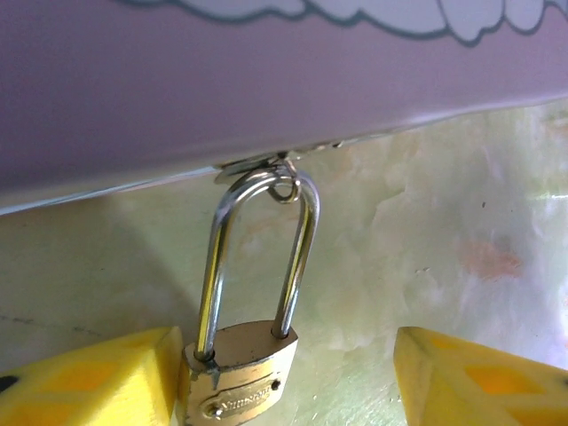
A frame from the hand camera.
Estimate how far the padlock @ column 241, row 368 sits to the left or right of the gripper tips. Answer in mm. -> 11 mm to the left
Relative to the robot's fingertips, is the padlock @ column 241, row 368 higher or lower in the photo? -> lower
